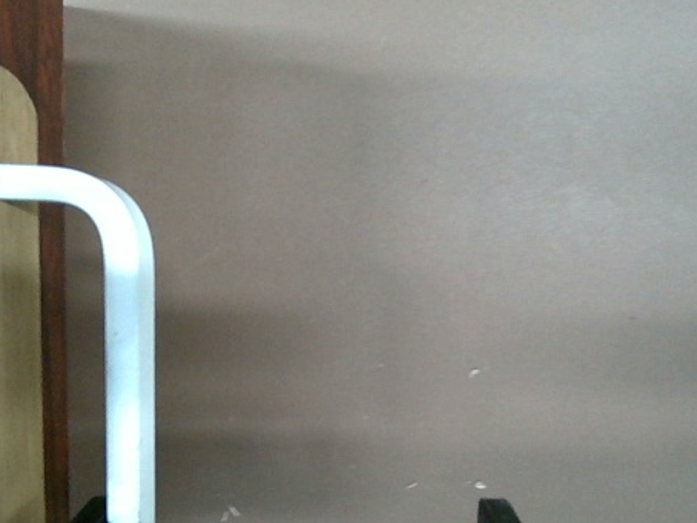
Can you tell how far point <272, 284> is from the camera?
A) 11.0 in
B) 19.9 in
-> A) 11.0 in
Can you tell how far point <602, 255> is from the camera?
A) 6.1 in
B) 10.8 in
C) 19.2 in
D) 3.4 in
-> B) 10.8 in
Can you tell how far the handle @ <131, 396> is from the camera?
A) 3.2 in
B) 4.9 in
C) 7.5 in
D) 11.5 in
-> B) 4.9 in
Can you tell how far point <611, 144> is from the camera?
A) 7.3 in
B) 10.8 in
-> B) 10.8 in
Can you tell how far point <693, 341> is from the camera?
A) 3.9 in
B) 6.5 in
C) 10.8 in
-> C) 10.8 in
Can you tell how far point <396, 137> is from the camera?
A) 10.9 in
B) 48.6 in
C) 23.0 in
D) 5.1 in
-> A) 10.9 in
